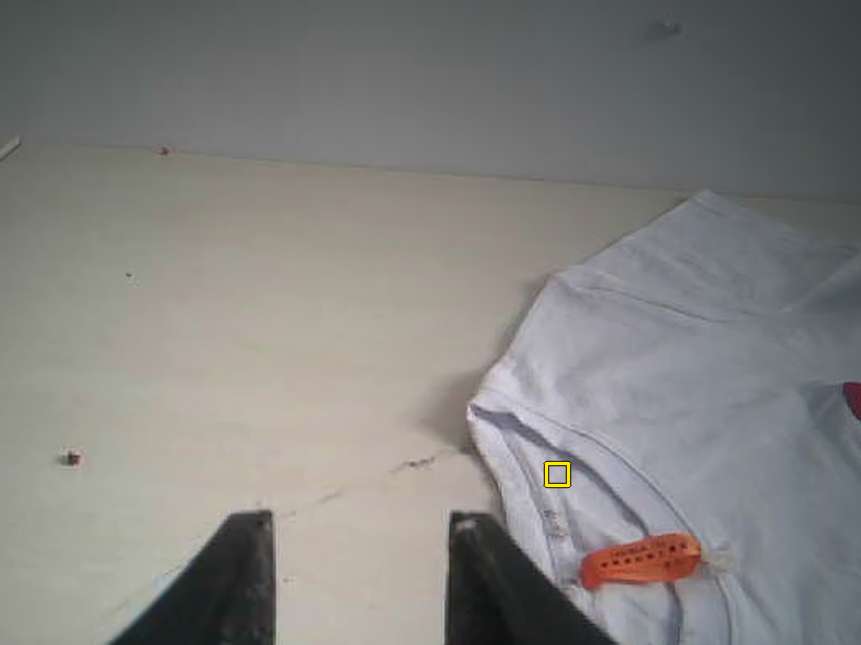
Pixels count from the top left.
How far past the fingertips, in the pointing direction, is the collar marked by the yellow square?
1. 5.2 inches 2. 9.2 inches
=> 2
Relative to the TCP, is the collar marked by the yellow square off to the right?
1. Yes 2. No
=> 1
